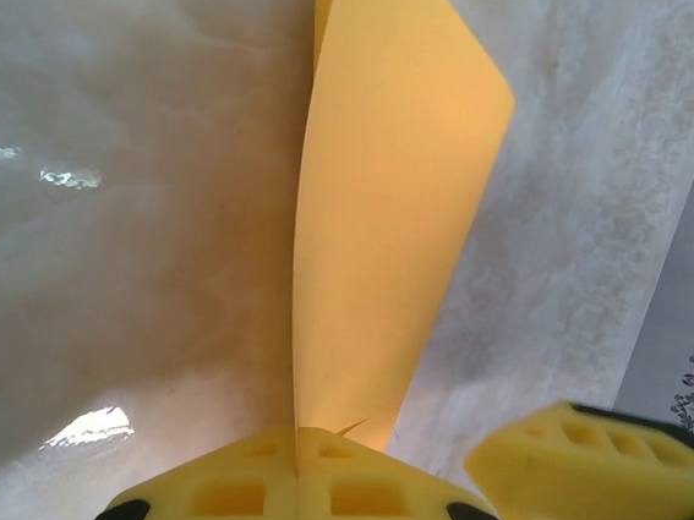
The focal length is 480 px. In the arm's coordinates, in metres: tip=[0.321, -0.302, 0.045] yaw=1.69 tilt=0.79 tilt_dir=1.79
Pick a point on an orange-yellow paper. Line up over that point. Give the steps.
Orange-yellow paper: pixel (413, 104)
Where the gripper would land: (206, 383)
Error right in the picture: about 0.070 m
Error up in the picture: about 0.061 m
Picture right, in the arm's axes = (cos(yaw), sin(yaw)) = (cos(1.69), sin(1.69)) = (-0.119, 0.993)
Picture up, in the arm's axes = (-sin(yaw), cos(yaw)) = (-0.993, -0.119)
Move = error right * picture right + error up * picture up = 0.070 * (-0.119, 0.993) + 0.061 * (-0.993, -0.119) = (-0.069, 0.062) m
Target = tip + move = (0.321, -0.302) + (-0.069, 0.062) = (0.252, -0.240) m
Length of the move = sqrt((-0.069)^2 + 0.062^2) = 0.093 m
Already lined up (within 0.02 m)? 0.093 >= 0.02, so no
